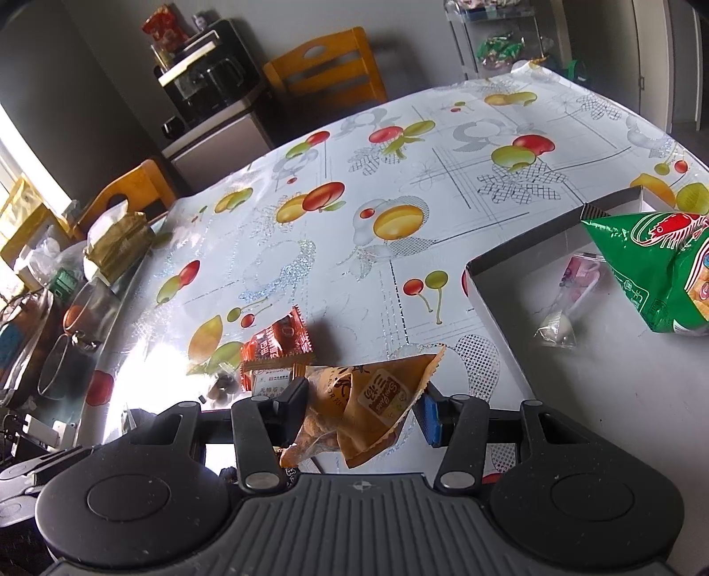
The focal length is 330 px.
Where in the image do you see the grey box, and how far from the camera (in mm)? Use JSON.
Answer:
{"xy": [483, 306], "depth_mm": 194}

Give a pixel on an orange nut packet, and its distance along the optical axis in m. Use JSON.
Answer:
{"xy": [368, 399], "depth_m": 0.117}

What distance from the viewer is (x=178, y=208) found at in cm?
61.6

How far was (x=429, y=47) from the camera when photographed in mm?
1058

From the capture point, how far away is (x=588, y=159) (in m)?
0.28

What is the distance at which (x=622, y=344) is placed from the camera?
167mm

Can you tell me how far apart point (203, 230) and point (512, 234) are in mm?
472

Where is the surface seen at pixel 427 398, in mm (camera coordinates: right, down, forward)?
(22, 32, 106)

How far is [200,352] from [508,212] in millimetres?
342

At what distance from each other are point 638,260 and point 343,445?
190mm

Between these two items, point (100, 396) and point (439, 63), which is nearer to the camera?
point (100, 396)

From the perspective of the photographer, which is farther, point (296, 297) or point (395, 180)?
point (395, 180)

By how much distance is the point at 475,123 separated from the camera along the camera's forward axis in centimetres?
39.8

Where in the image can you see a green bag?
(656, 275)

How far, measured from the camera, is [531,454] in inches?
2.39

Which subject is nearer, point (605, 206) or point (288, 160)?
point (605, 206)

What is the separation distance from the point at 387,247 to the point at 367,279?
4.1 centimetres

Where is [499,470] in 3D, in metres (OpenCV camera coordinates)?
(0.075, 0.091, 0.152)

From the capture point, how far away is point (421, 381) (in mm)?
117

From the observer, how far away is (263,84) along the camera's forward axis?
3.481 feet
